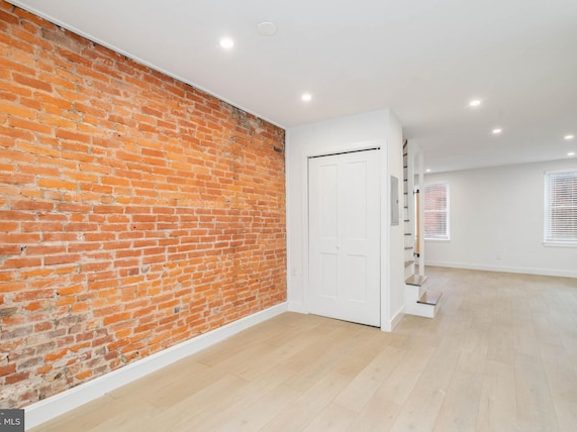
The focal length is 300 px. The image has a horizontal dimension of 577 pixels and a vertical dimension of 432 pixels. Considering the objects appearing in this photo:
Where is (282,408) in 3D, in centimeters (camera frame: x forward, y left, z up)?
(209, 5, -135)

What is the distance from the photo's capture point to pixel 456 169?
25.5 feet

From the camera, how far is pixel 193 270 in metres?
2.92

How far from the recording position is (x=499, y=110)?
3737mm

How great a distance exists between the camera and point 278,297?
4181mm

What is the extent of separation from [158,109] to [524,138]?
5.60 m

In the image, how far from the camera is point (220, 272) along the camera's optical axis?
3.25 m

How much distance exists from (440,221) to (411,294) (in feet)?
16.1

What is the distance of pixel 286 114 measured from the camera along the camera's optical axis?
378 centimetres

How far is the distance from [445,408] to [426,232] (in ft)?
23.3

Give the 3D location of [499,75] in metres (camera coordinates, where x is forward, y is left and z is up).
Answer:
(2.83, -1.95, 1.30)

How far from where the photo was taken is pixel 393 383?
2.43 m

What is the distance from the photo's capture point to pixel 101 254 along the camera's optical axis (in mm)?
2186

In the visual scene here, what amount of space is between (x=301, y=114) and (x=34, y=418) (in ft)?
12.1

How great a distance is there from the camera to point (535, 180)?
708 cm

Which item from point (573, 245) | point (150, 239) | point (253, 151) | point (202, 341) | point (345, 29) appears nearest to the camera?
point (345, 29)

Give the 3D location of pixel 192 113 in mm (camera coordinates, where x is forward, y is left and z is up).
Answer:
(2942, 967, 1027)

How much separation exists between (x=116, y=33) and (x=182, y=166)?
1128mm

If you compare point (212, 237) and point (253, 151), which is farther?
point (253, 151)

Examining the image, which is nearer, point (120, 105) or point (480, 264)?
point (120, 105)

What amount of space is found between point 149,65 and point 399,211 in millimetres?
3314

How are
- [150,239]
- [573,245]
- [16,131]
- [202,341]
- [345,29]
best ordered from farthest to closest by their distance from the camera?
[573,245], [202,341], [150,239], [345,29], [16,131]

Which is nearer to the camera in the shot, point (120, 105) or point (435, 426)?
point (435, 426)
